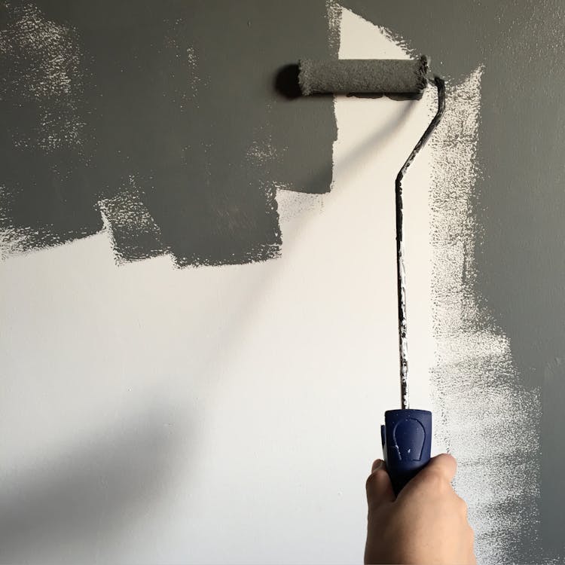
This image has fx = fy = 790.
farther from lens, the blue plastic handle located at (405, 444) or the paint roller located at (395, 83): the paint roller
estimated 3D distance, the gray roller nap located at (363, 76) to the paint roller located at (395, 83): 2.7 centimetres
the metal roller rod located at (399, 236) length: 27.3 centimetres
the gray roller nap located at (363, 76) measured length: 10.4 centimetres
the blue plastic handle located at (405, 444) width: 3.5 centimetres
